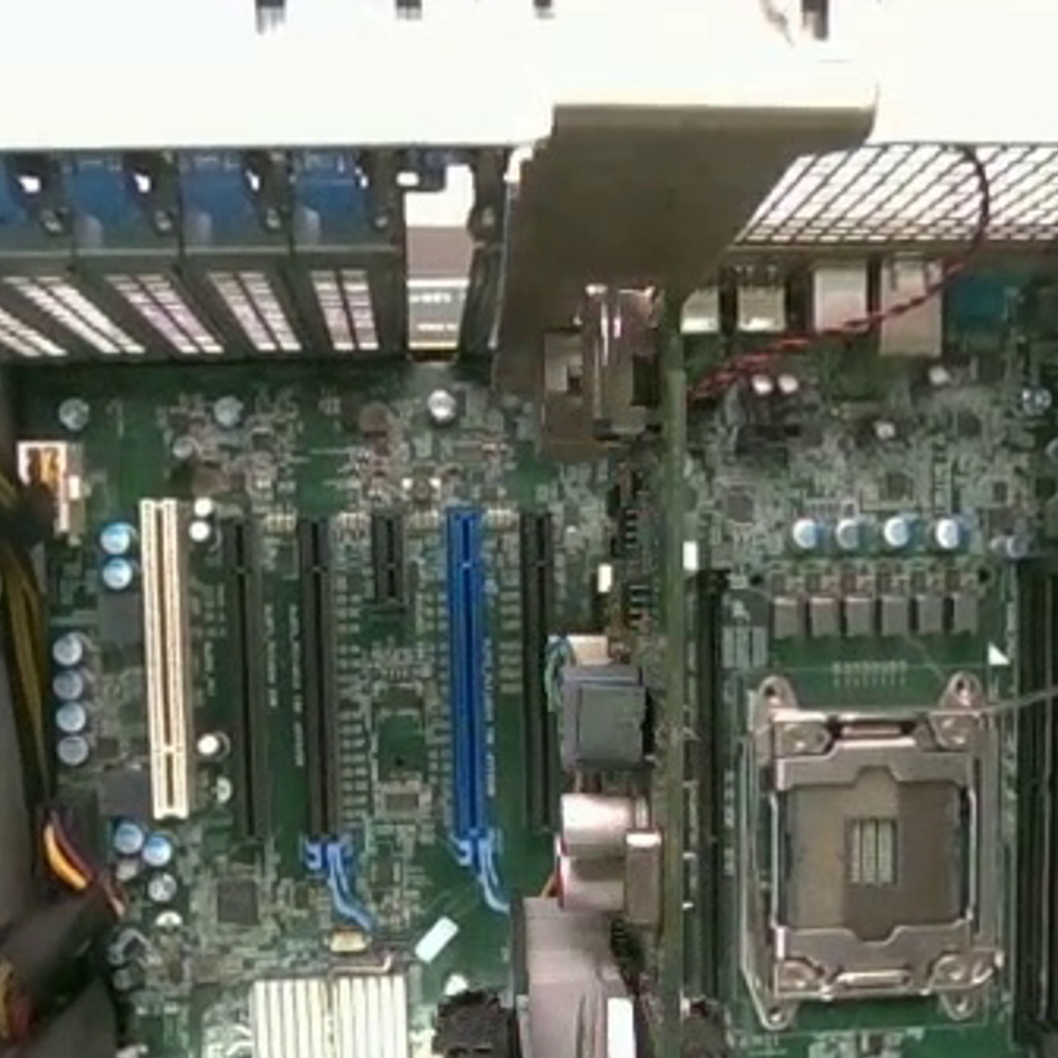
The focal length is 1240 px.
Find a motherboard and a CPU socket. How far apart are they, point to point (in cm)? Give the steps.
Motherboard: pixel (357, 621), depth ≈ 34.7 cm
CPU socket: pixel (867, 823), depth ≈ 35.7 cm
Difference across the image ≈ 15.6 cm
Depth difference = 35.7 − 34.7 = 1.0 cm
Straight-line distance = √(difference across the image² + depth difference²) = √(15.6² + 1.0²) = 15.6 cm
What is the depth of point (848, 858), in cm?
35.7
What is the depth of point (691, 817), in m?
0.354
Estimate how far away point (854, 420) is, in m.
0.351
